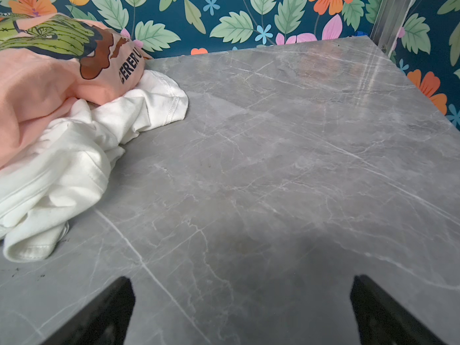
(1) How far must I translate sideways so my jaws align with the cloth at (18, 208)?
Solution: Left by 6.7 inches
(2) What is the distance between the camera and the cloth at (18, 208)?
Solution: 6.7 inches
